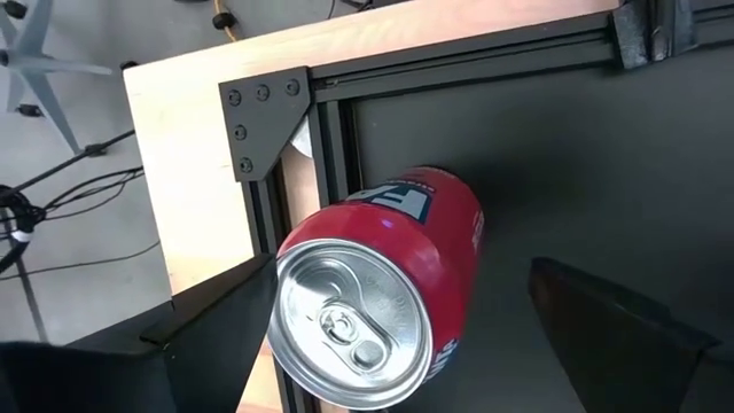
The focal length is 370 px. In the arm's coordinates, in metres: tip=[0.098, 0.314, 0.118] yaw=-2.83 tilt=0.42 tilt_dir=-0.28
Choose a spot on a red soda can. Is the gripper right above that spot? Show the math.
Red soda can: at (384, 286)
Where the gripper would land: (405, 275)
Offset right in the picture ≈ -0.002 m
Offset up in the picture ≈ 0.001 m
Picture right, in the arm's axes = (cos(yaw), sin(yaw)) = (cos(-2.83), sin(-2.83)) = (-0.952, -0.307)
Picture up, in the arm's axes = (-sin(yaw), cos(yaw)) = (0.307, -0.952)
Move = offset right × picture right + offset up × picture up = -0.002 × (-0.952, -0.307) + 0.001 × (0.307, -0.952) = (0.002, 0.000) m
Target = tip + move = (0.098, 0.314) + (0.002, 0.000) = (0.100, 0.314) m
Length of the move = √(0.002² + 0.000²) = 0.002 m
Lined up (within 0.02 m)? 0.002 < 0.02, so yes
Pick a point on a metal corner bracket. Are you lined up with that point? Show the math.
Metal corner bracket: at (258, 116)
Where the gripper would land: (405, 275)
Offset right in the picture ≈ -0.109 m
Offset up in the picture ≈ 0.060 m
Picture right, in the arm's axes = (cos(yaw), sin(yaw)) = (cos(-2.83), sin(-2.83)) = (-0.952, -0.307)
Picture up, in the arm's axes = (-sin(yaw), cos(yaw)) = (0.307, -0.952)
Move = offset right × picture right + offset up × picture up = -0.109 × (-0.952, -0.307) + 0.060 × (0.307, -0.952) = (0.122, -0.024) m
Target = tip + move = (0.098, 0.314) + (0.122, -0.024) = (0.220, 0.290) m
Length of the move = √(0.122² + (-0.024)²) = 0.124 m
Lined up (within 0.02 m)? 0.124 ≥ 0.02, so no
